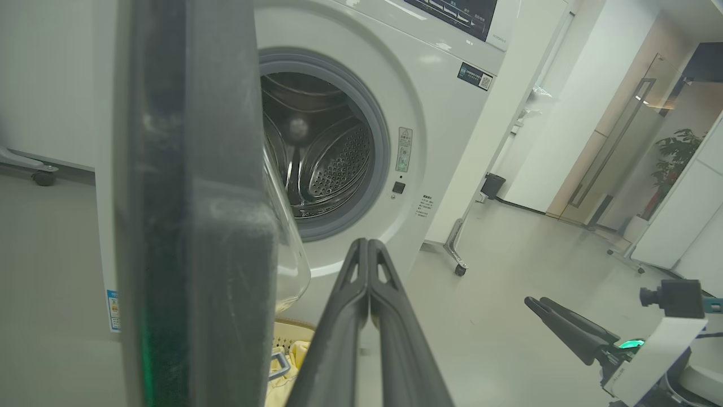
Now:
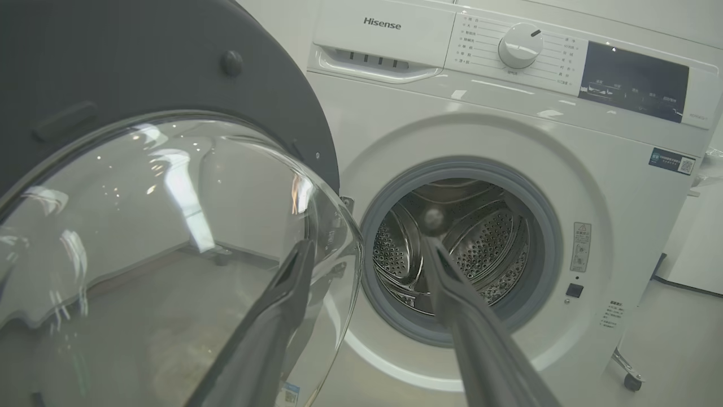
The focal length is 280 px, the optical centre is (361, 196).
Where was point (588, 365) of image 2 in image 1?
[408, 245]
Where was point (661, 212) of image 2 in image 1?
[464, 119]
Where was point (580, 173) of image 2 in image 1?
[404, 81]
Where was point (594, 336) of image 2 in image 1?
[412, 222]
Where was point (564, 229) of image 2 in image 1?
[390, 133]
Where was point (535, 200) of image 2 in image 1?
[365, 105]
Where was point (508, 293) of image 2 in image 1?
[349, 192]
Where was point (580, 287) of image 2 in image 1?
[403, 184]
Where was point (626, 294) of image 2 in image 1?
[435, 187]
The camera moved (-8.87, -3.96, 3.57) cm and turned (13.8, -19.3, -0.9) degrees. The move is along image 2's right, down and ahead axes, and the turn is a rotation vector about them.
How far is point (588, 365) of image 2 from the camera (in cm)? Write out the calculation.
In image 1: (408, 245)
Lens distortion: too large to triangulate
Depth by eye ≈ 40.9 cm
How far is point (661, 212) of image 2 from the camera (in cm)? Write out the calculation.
In image 1: (464, 119)
Lens distortion: too large to triangulate
Depth by eye ≈ 36.1 cm
